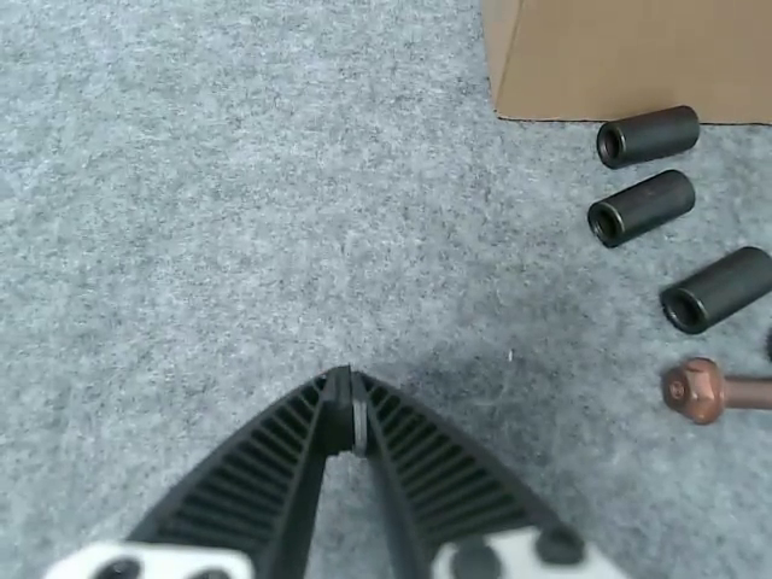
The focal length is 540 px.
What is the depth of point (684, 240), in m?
0.206
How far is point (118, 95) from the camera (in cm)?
23.7
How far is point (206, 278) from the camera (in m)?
0.196
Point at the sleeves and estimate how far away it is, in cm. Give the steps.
Position in the image: (639, 205)
Opposite edges: (632, 186), (652, 230)
Size in pixels = √((652 - 632)² + (230 - 186)²) = 48 px
Actual size ≈ 1.7 cm
Distance from the camera = focal length × actual size / size in pixels = 540 × 1.7 / 48 = 19.1 cm
